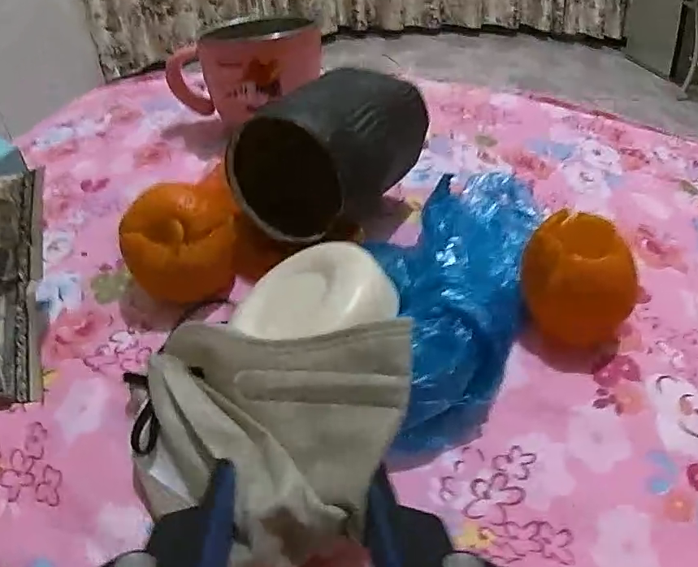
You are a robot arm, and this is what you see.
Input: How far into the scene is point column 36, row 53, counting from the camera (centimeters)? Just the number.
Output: 132.7
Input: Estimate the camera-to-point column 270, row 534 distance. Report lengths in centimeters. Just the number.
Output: 10.4
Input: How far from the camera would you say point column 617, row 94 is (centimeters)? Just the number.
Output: 176.8
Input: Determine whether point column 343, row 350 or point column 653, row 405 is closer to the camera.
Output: point column 343, row 350
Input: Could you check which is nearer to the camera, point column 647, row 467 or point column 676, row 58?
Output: point column 647, row 467
